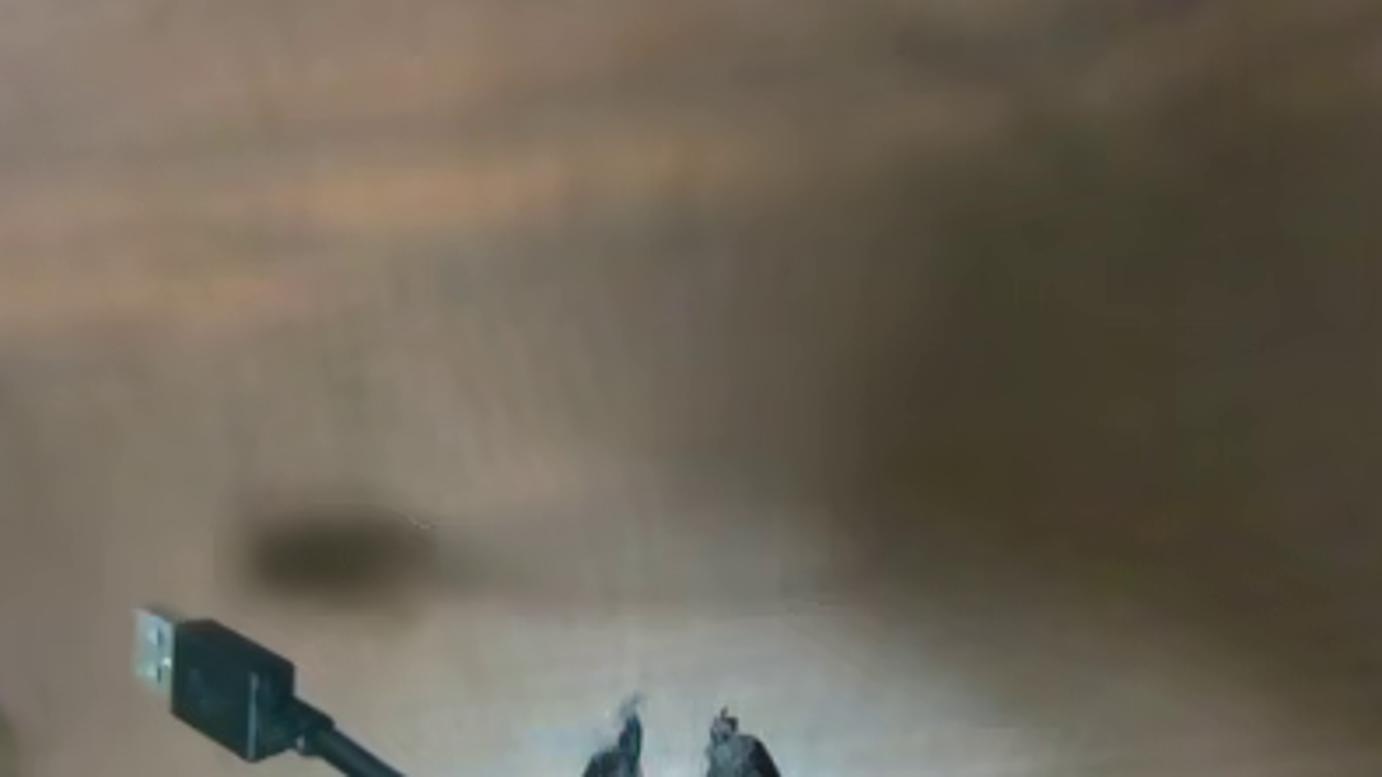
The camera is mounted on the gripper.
Planning a pinch grasp: is the plug seen at (222, 677) narrower than the 1.7 inches finger gap? (Y/N)
Y
